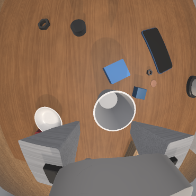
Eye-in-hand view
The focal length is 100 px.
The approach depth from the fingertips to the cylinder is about 0.110 meters.
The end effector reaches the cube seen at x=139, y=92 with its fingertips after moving 0.101 meters to the right, 0.028 meters up and 0.129 meters forward.
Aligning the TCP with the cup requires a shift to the right.
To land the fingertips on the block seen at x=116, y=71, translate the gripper 0.036 meters to the right, 0.080 meters up and 0.118 meters forward.
